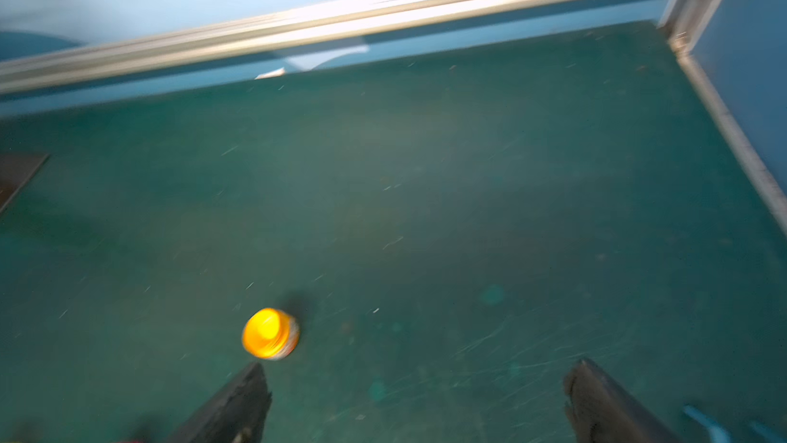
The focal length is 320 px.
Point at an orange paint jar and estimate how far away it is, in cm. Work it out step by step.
Pixel: (270, 333)
Endpoints: (244, 327), (298, 342)
Size in the image = √((298 - 244)² + (342 - 327)²) = 56 px
Real size ≈ 4.6 cm
Depth = focal length × real size / size in the image = 320 × 4.6 / 56 = 26.3 cm
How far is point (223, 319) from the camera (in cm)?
31.3
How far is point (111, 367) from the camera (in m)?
0.31
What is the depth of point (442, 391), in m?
0.25
